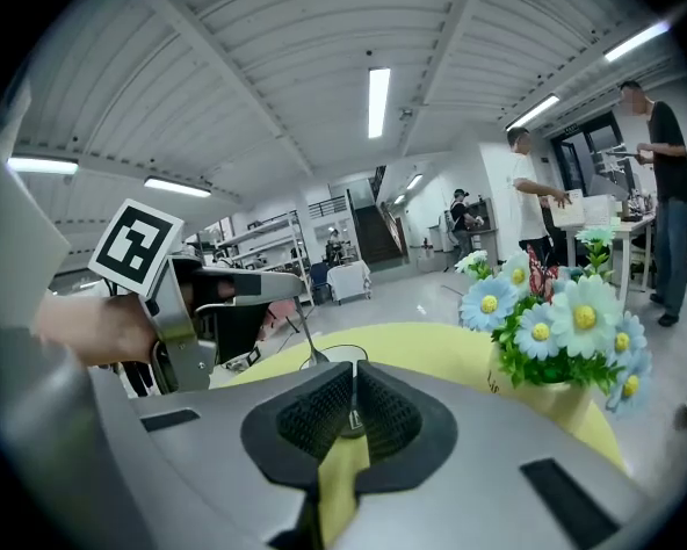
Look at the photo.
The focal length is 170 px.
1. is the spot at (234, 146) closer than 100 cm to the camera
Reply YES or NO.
NO.
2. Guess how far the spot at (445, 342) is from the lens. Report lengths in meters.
0.305 m.
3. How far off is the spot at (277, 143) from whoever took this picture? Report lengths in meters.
2.509 m.
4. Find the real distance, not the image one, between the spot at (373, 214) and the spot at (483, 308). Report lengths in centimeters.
562.8 cm.
